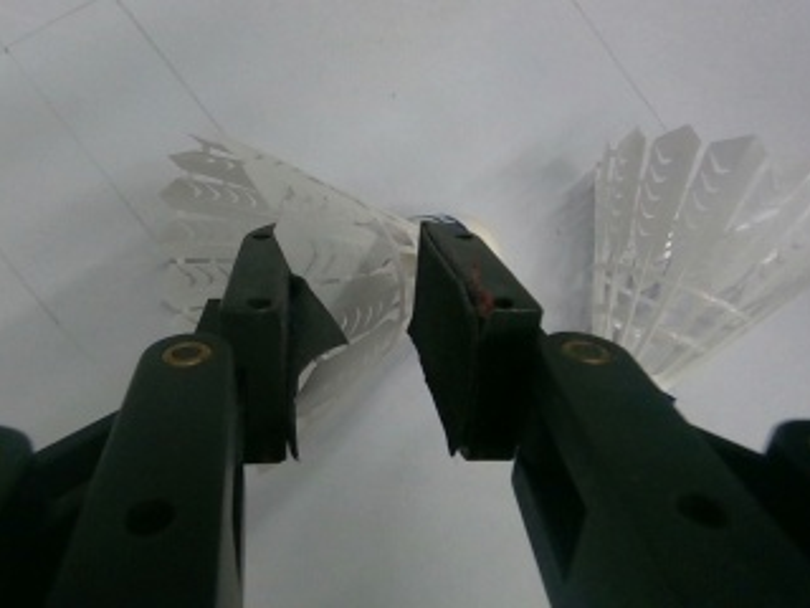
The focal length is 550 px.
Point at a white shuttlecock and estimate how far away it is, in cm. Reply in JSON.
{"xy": [725, 229], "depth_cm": 12.1}
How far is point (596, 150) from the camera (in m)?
0.171
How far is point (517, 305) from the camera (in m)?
0.081
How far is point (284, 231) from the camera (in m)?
0.127
